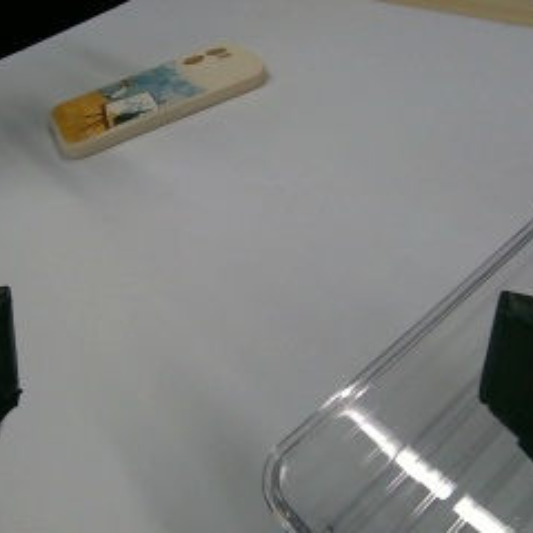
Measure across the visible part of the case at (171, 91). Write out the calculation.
True size ~ 16.9 cm
Edge pixels: (55, 136), (258, 58)
Size in the image = sqrt((258 - 55)**2 + (136 - 58)**2) = 217 px
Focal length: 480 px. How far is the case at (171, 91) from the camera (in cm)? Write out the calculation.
Distance = focal length * true size / size in the image = 480 * 16.9 / 217 = 37.4 cm
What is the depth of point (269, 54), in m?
0.396
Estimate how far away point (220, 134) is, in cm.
33.3
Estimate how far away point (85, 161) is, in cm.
35.0
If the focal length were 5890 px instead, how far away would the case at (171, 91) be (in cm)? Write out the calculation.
Distance = focal length * true size / size in the image = 5890 * 16.9 / 217 = 458.7 cm
